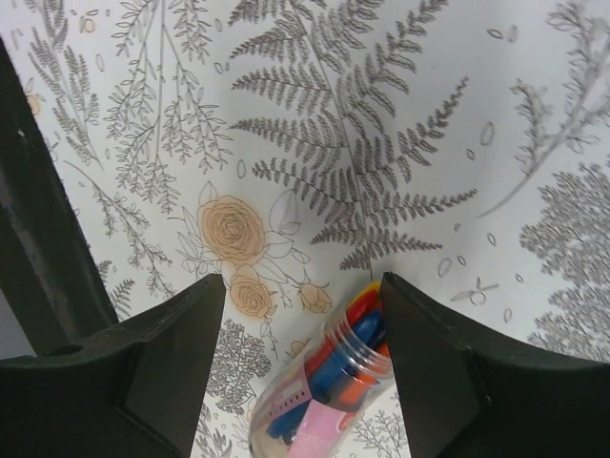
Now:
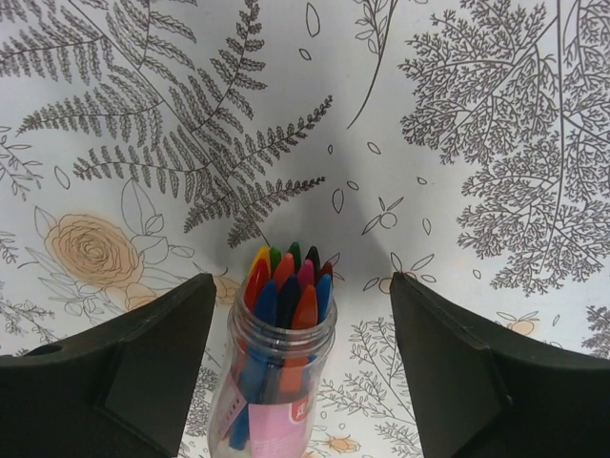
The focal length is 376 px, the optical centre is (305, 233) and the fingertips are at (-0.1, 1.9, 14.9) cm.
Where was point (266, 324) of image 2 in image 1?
[357, 338]
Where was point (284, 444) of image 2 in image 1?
[320, 445]
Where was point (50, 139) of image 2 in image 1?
[249, 140]
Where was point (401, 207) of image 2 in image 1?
[493, 292]
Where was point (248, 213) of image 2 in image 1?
[368, 248]
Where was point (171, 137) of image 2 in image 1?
[339, 172]
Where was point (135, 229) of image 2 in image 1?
[273, 226]
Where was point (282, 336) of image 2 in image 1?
[365, 352]
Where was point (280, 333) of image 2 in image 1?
[365, 350]
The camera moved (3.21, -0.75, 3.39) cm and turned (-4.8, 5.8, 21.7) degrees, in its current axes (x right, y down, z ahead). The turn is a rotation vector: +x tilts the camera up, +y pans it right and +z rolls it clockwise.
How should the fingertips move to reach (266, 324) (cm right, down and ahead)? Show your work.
Same point in image 1: (357, 338)
Lens distortion: small
With the camera's turn undone = (357, 338) rotated by (4.8, -5.8, -21.7) degrees = (347, 286)
Disparity in x = 347 − 266 = 81 px
Pixels from centre = 347 − 305 = 42 px
Depth = (focal length × move right − pixels from centre × move ahead) ÷ disparity = (376 × 3.21 − 42 × 3.39) ÷ 81 = (1206.96 − 142.38) ÷ 81 = 1064.58 ÷ 81 = 13.1 cm
Right of the camera = (x − centre x) × depth ÷ focal length = (266 − 305) × 13.1 ÷ 376 = -1.4 cm
Down from the camera = (y − centre y) × depth ÷ focal length = (324 − 233) × 13.1 ÷ 376 = 3.2 cm
From the fingertips = (right, down, depth) − fingertips = (-1.4, 3.2, 13.1) − (-0.1, 1.9, 14.9) = (-1.3, 1.3, -1.8) cm
Is that point where the fingertips would close? yes
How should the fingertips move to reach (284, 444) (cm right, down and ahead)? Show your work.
Same point in image 1: (320, 445)
Lens distortion: small
With the camera's turn undone = (320, 445) rotated by (4.8, -5.8, -21.7) degrees = (351, 392)
Disparity in x = 351 − 284 = 67 px
Pixels from centre = 351 − 305 = 46 px
Depth = (focal length × move right − pixels from centre × move ahead) ÷ disparity = (376 × 3.21 − 46 × 3.39) ÷ 67 = (1206.96 − 155.94) ÷ 67 = 1051.02 ÷ 67 = 15.7 cm
Right of the camera = (x − centre x) × depth ÷ focal length = (284 − 305) × 15.7 ÷ 376 = -0.9 cm
Down from the camera = (y − centre y) × depth ÷ focal length = (444 − 233) × 15.7 ÷ 376 = 8.8 cm
From the fingertips = (right, down, depth) − fingertips = (-0.9, 8.8, 15.7) − (-0.1, 1.9, 14.9) = (-0.8, 6.9, 0.8) cm
Is that point where the fingertips would close? no
